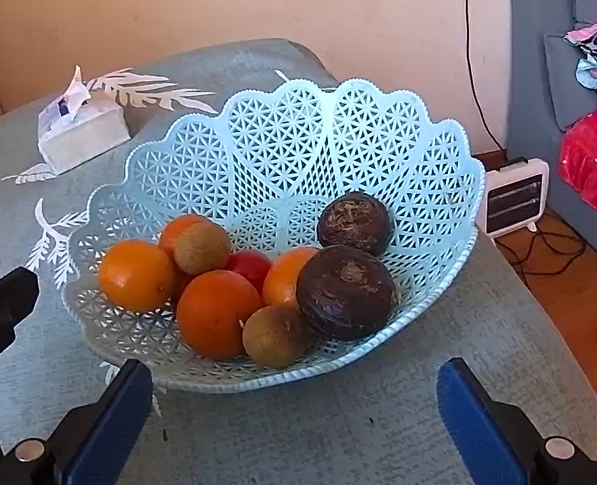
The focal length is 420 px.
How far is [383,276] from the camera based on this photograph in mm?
162

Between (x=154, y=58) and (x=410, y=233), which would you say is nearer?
(x=410, y=233)

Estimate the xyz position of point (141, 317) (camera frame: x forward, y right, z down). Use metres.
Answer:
(0.190, -0.076, 0.036)

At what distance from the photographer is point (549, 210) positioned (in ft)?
4.297

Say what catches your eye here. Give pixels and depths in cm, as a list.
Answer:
- blue basket (438, 163): 20.9 cm
- orange (217, 312): 16.7 cm

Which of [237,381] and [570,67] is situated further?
[570,67]

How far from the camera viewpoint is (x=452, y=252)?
157 millimetres

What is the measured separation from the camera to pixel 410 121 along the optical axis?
0.748 ft

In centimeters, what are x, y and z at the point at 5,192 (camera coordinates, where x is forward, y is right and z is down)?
(37.3, -32.1, -5.7)

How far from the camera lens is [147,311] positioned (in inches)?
7.42

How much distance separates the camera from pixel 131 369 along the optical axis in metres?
0.097

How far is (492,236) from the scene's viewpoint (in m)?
1.233

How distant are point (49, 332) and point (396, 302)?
206 mm

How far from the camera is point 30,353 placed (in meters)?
0.210

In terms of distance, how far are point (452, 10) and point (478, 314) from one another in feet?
4.346

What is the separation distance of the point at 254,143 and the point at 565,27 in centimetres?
140.7

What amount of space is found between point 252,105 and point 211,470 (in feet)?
0.746

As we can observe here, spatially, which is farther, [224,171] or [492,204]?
[492,204]
